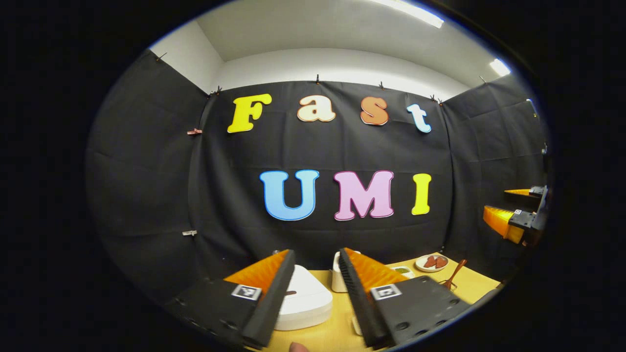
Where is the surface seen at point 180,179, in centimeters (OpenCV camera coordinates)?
(-83.0, 0.1, 71.0)

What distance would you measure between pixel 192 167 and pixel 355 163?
3.437ft

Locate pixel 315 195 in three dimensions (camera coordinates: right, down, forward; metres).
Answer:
(0.008, 0.103, 0.858)

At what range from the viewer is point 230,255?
0.814 m

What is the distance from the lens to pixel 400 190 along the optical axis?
2.729 feet

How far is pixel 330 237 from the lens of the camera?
83.4 centimetres

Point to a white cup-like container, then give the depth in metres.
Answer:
(337, 278), 0.500 metres

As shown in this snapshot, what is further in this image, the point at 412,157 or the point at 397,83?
the point at 397,83

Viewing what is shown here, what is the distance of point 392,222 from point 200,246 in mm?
1253

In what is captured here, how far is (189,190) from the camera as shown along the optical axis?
2.559 ft

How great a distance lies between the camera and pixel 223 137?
0.879 meters

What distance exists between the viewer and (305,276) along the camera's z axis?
19.20 inches

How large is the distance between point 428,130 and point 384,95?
0.419 m

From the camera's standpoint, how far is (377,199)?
2.740ft

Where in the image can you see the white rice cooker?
(303, 298)

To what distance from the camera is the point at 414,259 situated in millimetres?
699

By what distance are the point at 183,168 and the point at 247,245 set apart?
695mm

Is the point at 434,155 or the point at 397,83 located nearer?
the point at 434,155

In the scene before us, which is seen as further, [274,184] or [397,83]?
[397,83]
